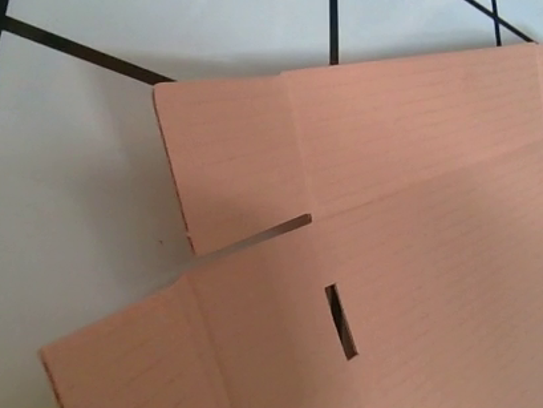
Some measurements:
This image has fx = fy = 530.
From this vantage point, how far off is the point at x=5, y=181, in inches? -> Roughly 4.2 in
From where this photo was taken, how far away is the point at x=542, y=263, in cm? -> Roughly 21.9 cm
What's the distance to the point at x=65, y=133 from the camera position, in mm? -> Roughly 117 mm
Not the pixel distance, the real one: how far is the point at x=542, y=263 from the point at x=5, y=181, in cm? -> Roughly 20.2 cm
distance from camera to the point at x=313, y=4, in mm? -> Roughly 182 mm
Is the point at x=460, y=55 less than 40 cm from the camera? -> Yes
